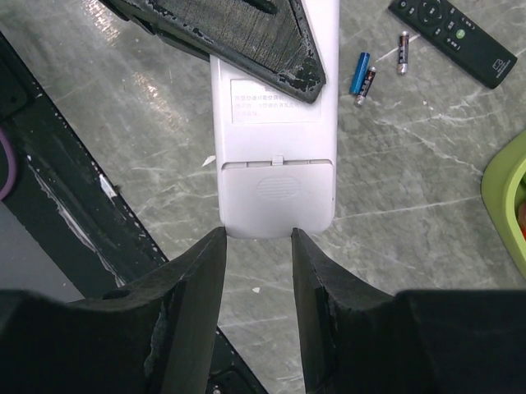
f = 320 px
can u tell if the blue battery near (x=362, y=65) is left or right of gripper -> right
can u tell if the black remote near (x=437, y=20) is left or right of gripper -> right
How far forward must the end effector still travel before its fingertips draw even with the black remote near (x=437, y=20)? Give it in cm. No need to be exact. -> 27
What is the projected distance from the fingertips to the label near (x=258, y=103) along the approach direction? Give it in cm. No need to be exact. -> 3
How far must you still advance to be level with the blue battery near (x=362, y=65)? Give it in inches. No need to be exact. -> 10
